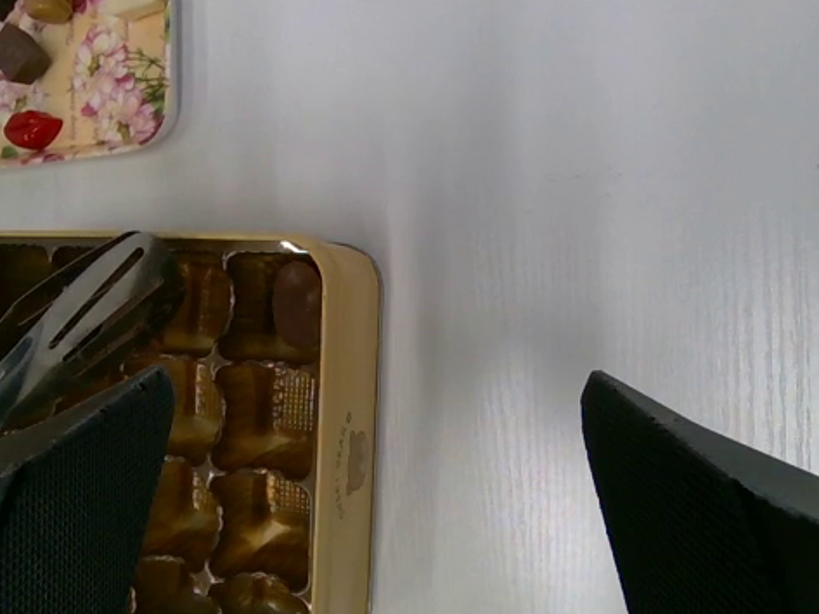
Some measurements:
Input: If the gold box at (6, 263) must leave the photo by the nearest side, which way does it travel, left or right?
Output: left
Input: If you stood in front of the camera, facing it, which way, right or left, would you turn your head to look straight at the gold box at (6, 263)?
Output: right
